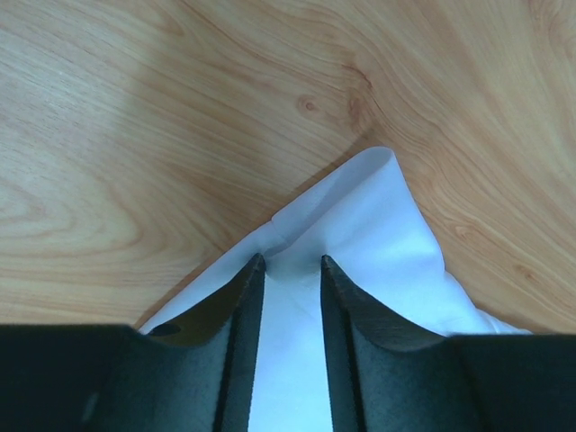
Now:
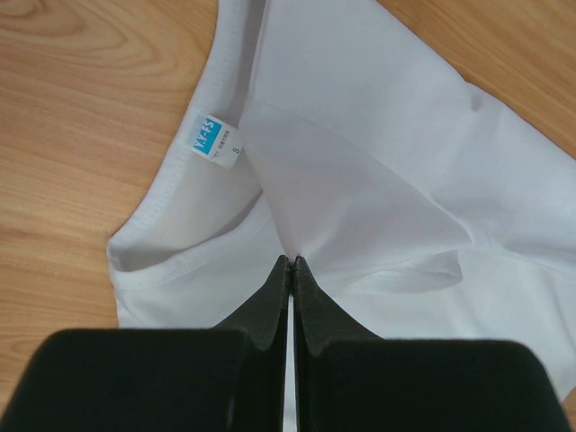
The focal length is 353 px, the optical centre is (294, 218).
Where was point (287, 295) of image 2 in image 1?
on the gripper
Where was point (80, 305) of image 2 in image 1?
out of view
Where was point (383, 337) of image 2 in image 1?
on the gripper
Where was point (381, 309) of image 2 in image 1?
out of view
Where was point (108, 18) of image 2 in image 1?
out of view
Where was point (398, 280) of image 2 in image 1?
out of view
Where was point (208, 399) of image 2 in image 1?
on the gripper
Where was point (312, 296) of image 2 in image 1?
on the gripper
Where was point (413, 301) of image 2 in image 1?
out of view
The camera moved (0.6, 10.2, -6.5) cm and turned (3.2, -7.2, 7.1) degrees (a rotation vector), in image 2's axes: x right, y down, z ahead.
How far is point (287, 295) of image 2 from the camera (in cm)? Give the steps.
Match in image 1: it moves with the camera, so can't triangulate
Estimated depth: about 10.3 cm
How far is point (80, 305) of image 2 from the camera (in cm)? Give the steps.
Match in image 1: out of view, so can't triangulate
Estimated depth: about 23.2 cm
